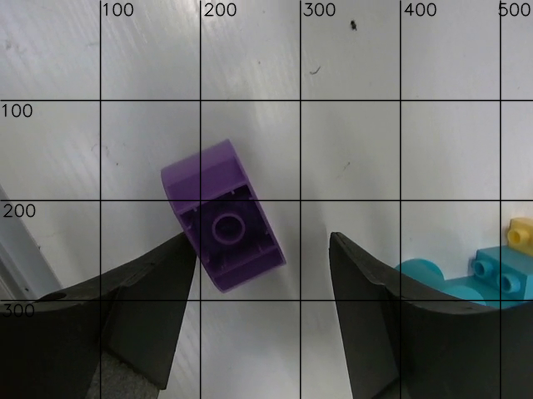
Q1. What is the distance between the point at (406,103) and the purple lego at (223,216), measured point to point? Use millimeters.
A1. 100

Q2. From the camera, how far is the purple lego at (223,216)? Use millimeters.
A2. 130

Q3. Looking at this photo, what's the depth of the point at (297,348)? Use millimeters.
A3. 175

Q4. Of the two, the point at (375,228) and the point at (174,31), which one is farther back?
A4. point at (375,228)

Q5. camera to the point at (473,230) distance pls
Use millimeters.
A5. 177

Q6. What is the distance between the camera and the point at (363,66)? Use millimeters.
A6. 145

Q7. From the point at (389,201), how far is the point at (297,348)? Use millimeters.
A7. 92

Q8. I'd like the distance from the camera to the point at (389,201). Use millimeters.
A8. 164

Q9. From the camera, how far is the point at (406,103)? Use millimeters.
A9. 153

